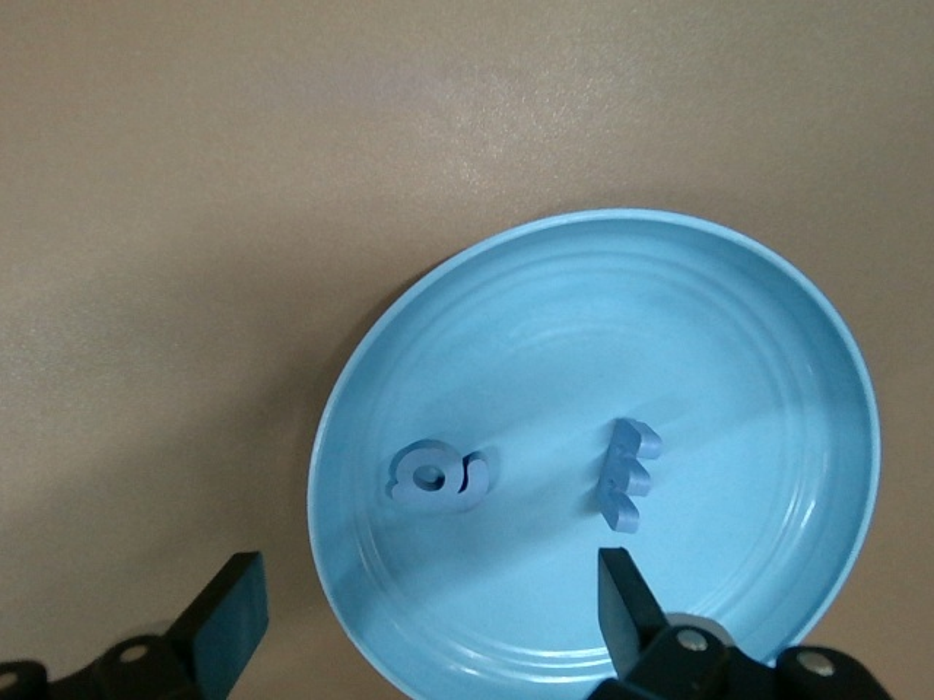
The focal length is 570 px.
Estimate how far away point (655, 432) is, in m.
0.207
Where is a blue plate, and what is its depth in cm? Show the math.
Position in the image: (759, 334)
Endpoints: (309, 509), (874, 396)
Span in pixels = √((874 - 309)² + (509 - 396)²) = 576 px
Physical span ≈ 19.0 cm
Distance from the camera = focal length × physical span / span in pixels = 570 × 19.0 / 576 = 18.8 cm
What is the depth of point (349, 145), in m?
0.180
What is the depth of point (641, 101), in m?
0.184
